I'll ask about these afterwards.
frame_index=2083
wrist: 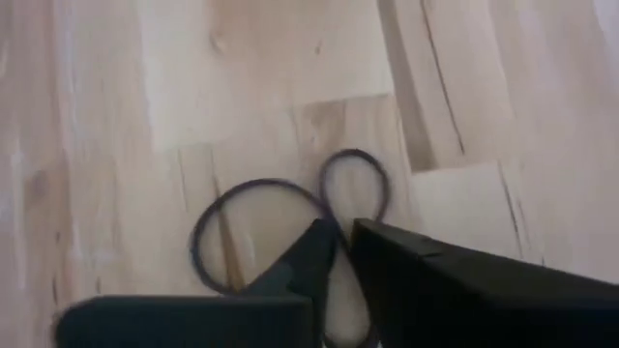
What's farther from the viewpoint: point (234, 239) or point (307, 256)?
Point (234, 239).
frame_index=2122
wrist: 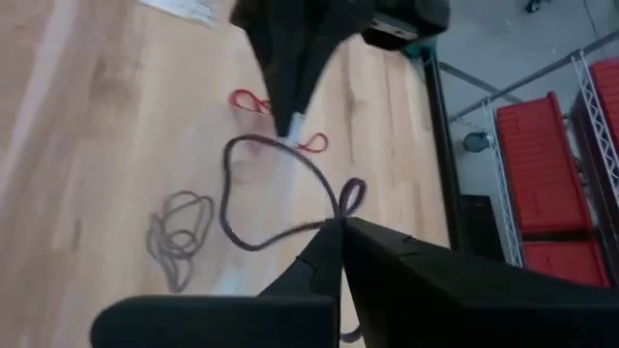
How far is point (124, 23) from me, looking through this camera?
0.334 m.
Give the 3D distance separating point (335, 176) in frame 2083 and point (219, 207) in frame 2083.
0.035 m.
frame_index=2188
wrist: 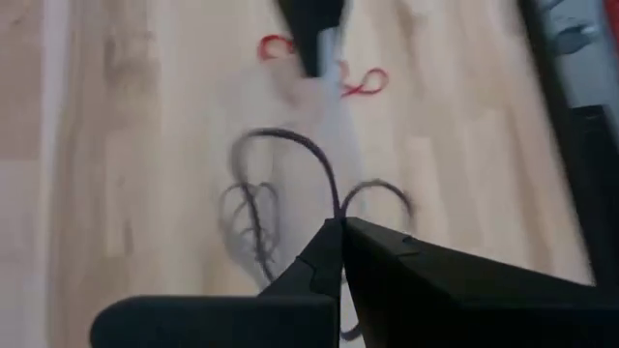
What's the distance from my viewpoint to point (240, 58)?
0.302 m.
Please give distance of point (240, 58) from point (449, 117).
0.236 m.
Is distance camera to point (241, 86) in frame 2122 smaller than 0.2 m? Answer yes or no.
No.
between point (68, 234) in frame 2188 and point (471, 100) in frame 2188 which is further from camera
Point (471, 100) in frame 2188.
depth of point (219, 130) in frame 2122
0.353 m.
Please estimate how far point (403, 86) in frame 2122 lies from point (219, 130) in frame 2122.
0.346 m.
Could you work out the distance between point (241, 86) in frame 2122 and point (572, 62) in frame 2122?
1.315 m.
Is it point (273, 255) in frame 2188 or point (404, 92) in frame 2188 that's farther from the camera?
Point (404, 92) in frame 2188.
